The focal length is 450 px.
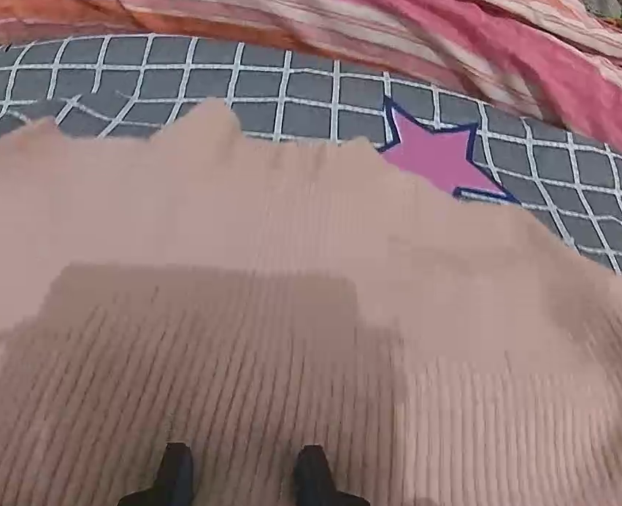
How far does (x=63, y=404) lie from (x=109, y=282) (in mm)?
53

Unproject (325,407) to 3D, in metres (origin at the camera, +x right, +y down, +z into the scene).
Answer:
(0.005, 0.045, 0.128)

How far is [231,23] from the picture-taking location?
399mm

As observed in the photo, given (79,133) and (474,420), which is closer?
(474,420)

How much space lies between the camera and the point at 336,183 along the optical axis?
0.851 feet

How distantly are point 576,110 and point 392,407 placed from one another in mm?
378

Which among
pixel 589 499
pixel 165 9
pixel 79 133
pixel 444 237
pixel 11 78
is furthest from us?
pixel 165 9

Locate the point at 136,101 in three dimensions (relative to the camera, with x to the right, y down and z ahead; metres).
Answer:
(-0.144, -0.138, 0.356)

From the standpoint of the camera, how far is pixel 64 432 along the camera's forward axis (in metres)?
0.107

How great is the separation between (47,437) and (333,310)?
0.344ft

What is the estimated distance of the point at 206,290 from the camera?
158mm

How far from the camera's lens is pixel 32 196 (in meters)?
0.192

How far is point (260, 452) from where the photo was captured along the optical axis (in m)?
0.115

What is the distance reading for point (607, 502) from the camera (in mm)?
107

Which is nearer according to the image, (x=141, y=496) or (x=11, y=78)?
(x=141, y=496)

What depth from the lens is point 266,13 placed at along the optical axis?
0.390m

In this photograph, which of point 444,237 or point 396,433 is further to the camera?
point 444,237

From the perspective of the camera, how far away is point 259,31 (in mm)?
401

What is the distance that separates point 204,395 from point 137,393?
0.020 metres

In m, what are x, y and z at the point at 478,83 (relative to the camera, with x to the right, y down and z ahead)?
(0.160, -0.165, 0.386)

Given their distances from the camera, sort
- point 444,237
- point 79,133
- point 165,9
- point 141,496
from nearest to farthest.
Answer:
point 141,496 → point 444,237 → point 79,133 → point 165,9

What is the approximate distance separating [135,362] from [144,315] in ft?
0.064

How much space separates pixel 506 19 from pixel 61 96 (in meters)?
0.412
